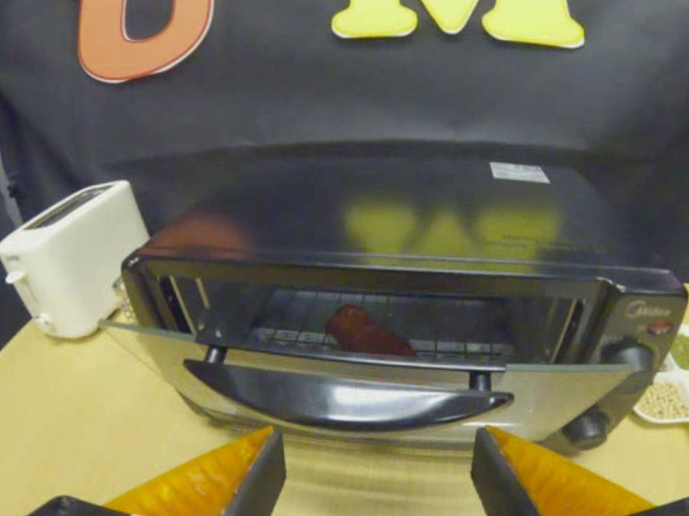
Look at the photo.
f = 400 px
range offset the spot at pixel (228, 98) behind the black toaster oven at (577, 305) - 0.349 metres
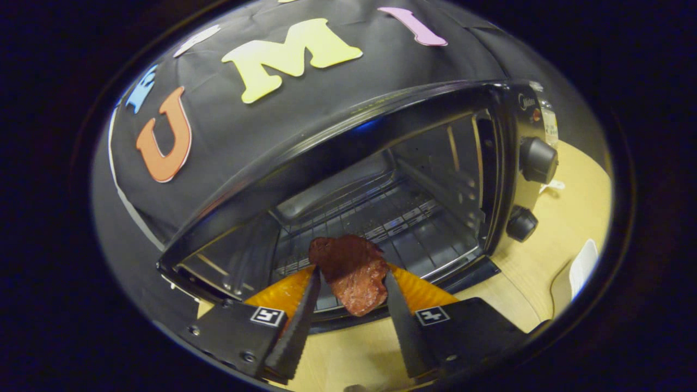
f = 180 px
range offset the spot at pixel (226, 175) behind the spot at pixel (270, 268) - 0.191 metres
